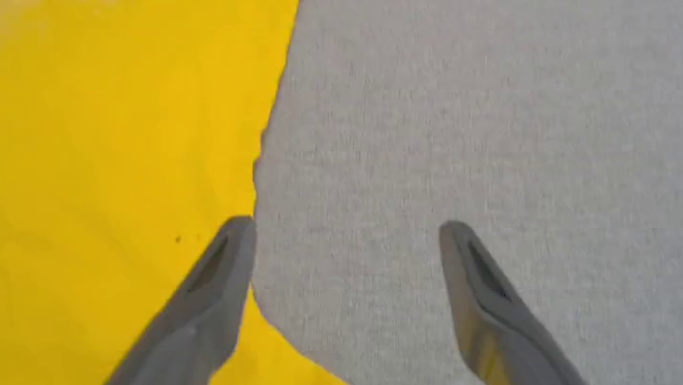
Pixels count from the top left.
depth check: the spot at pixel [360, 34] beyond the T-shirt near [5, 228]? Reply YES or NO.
YES
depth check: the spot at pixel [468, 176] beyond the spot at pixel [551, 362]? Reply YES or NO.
YES
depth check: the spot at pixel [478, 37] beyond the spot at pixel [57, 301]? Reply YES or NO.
YES
